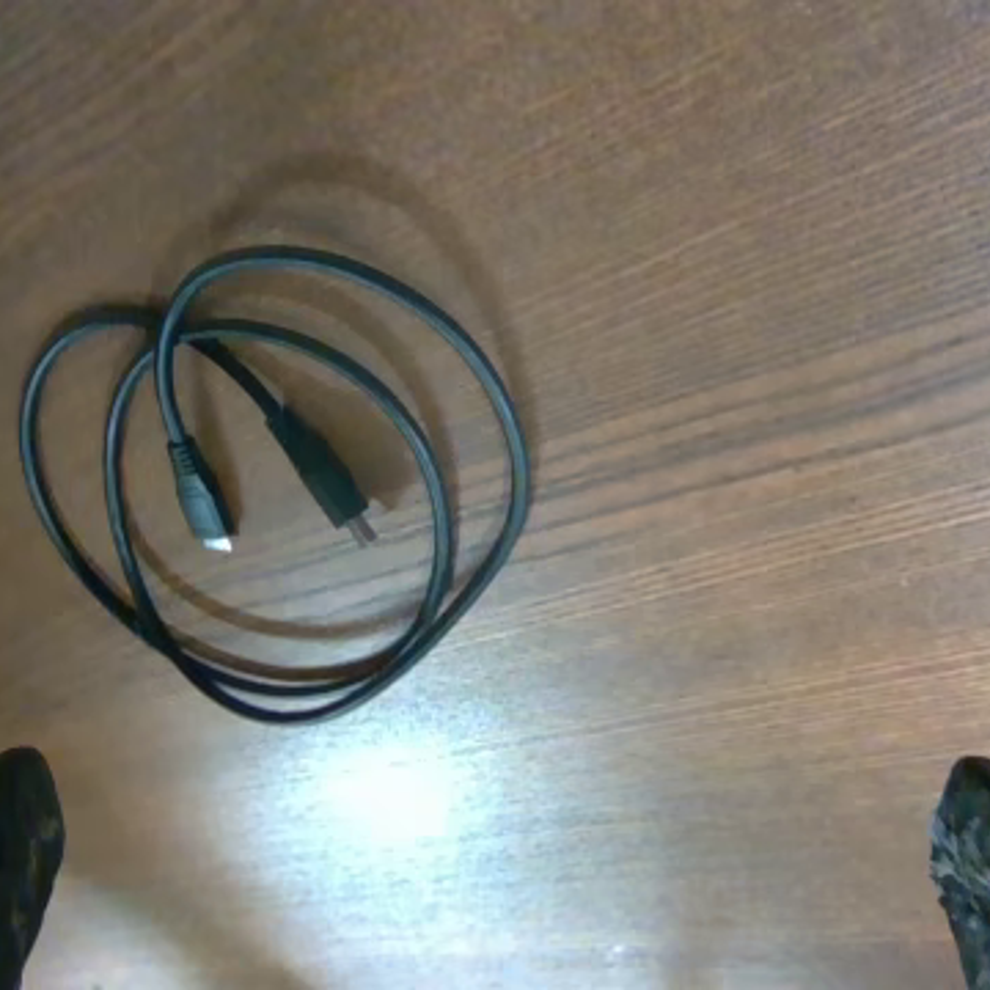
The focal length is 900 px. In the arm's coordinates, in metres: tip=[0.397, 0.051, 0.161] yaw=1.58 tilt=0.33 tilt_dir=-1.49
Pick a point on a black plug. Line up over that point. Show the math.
Black plug: at (317, 463)
Going straight down, the gripper lands at: (705, 360)
Gap right in the image: about -0.116 m
Gap up in the image: about -0.044 m
Image right, in the arm's axes = (cos(yaw), sin(yaw)) = (cos(1.58), sin(1.58)) = (-0.009, 1.000)
Image up, in the arm's axes = (-sin(yaw), cos(yaw)) = (-1.000, -0.009)
Move = gap right * image right + gap up * image up = -0.116 * (-0.009, 1.000) + (-0.044) * (-1.000, -0.009) = (0.045, -0.116) m
Goal = tip + move = (0.397, 0.051) + (0.045, -0.116) = (0.442, -0.065) m
Distance to move = sqrt(0.045^2 + (-0.116)^2) = 0.124 m
Lined up before the move (within 0.02 m)? 0.124 >= 0.02, so no
